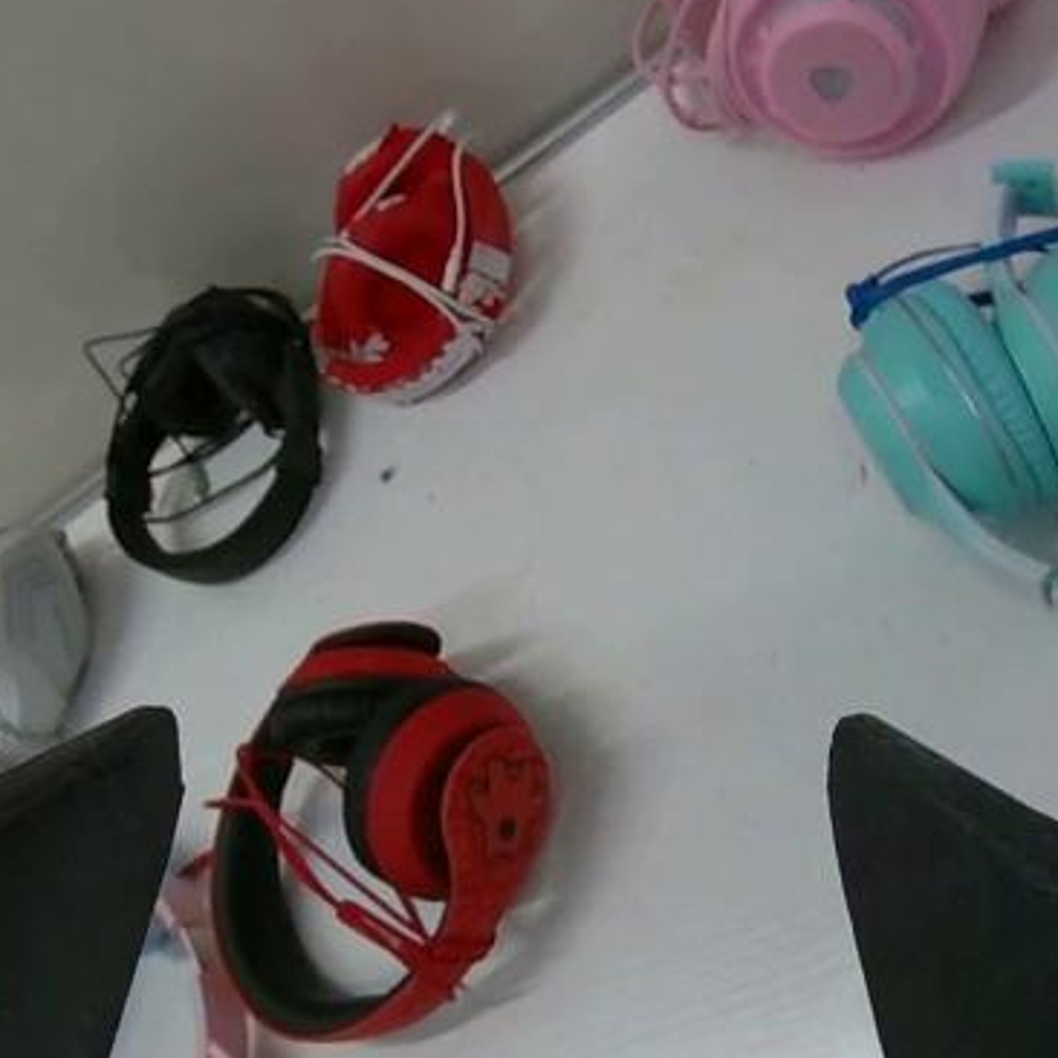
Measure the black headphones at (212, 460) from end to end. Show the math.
True span ≈ 17.4 cm
Edge pixels: (212, 287), (212, 582)
Span in pixels = 582 - 287 = 295 px
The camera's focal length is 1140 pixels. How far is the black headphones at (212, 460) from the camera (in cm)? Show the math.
Depth = focal length × true span / span in pixels = 1140 × 17.4 / 295 = 67.2 cm
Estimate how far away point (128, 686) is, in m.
0.70
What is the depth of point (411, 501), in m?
0.61
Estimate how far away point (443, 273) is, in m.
0.58
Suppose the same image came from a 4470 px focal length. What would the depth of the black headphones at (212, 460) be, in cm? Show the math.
Depth = focal length × true span / span in pixels = 4470 × 17.4 / 295 = 263.7 cm
